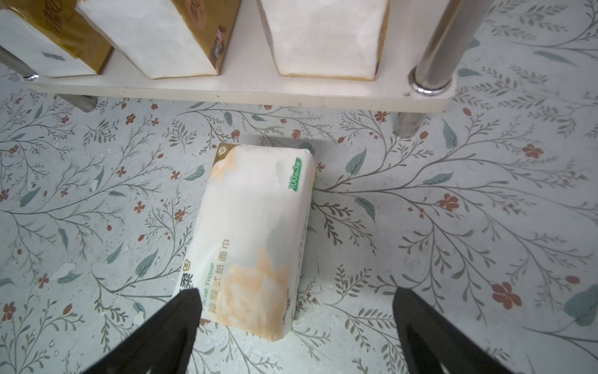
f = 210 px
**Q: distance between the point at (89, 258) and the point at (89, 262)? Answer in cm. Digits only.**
0.5

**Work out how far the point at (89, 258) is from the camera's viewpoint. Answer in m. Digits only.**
0.248

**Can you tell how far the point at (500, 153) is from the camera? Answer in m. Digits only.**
0.202

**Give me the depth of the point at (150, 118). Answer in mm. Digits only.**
303

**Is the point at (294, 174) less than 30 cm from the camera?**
yep

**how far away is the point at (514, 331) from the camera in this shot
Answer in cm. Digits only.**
15.9

